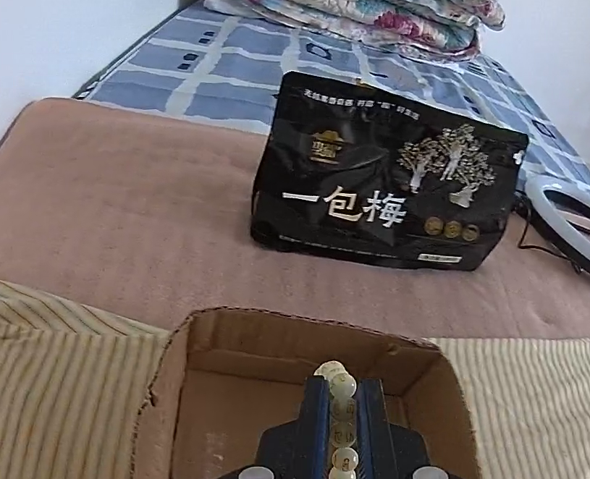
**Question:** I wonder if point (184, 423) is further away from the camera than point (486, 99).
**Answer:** No

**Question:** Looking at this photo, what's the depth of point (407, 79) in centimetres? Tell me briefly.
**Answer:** About 90.0 centimeters.

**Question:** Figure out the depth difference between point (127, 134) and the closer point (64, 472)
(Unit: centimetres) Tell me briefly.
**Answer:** by 25.7 centimeters

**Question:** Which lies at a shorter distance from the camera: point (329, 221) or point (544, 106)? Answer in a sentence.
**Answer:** Point (329, 221) is nearer.

